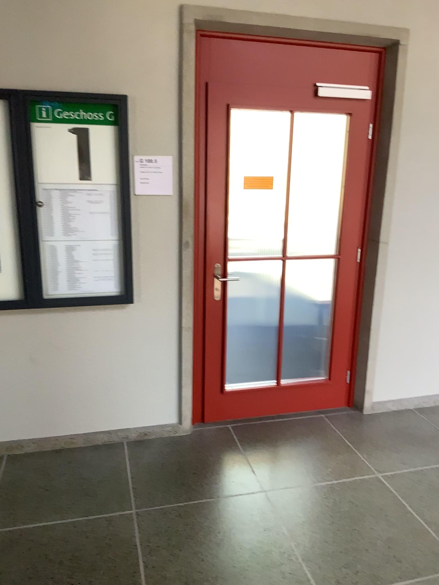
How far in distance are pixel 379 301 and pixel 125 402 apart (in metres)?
1.80

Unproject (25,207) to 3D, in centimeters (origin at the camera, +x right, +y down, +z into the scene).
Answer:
(-102, -41, 257)

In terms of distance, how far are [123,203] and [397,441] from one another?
2.21 metres

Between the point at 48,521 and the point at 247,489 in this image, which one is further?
the point at 247,489

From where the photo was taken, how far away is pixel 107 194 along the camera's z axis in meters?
2.68

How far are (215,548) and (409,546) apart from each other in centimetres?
88

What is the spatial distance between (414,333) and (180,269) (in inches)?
67.3

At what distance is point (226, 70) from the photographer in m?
2.75

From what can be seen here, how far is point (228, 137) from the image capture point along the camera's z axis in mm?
2832

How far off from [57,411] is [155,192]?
1.42m

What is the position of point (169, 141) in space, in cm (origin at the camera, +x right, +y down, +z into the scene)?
(-27, -80, 270)

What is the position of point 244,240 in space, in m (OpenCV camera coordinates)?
(0.16, -0.28, 2.99)

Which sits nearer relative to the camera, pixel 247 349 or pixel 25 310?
pixel 25 310

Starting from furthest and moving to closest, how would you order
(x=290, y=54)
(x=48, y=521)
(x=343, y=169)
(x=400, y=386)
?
1. (x=400, y=386)
2. (x=343, y=169)
3. (x=290, y=54)
4. (x=48, y=521)

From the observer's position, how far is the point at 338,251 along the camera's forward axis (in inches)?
128

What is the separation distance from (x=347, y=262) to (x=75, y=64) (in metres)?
2.02

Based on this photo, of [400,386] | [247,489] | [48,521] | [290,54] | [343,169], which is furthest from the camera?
[400,386]

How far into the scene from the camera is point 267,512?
2396 mm

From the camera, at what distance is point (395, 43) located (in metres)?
2.90

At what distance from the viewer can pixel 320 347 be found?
133 inches

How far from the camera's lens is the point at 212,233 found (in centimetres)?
293

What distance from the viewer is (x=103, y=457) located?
9.18ft

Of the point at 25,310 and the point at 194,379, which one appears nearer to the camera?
the point at 25,310
